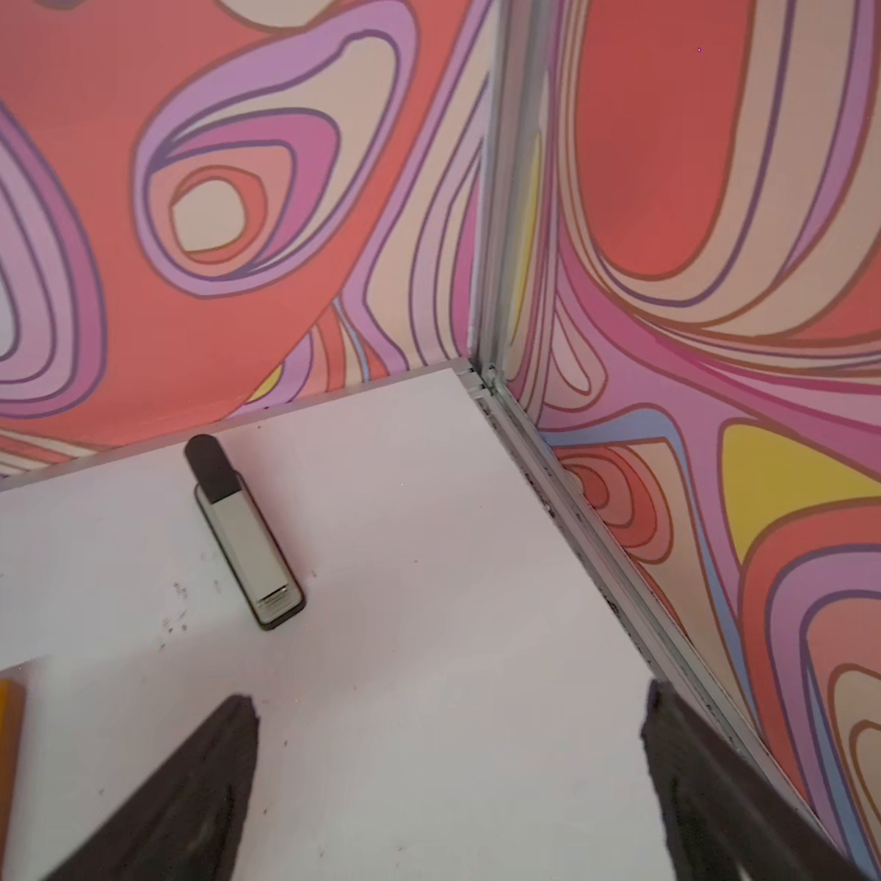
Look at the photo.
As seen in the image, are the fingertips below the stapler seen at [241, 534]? Yes.
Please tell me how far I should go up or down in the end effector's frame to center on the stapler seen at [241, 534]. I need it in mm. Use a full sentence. The up/down offset of the stapler seen at [241, 534] from the tool axis, in gripper coordinates, is 134 mm down.
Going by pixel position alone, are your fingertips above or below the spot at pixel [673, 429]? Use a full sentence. The fingertips appear below the spot at pixel [673, 429] in the photo.
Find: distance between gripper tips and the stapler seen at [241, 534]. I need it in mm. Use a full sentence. The stapler seen at [241, 534] sits 306 mm from the gripper's fingertips.
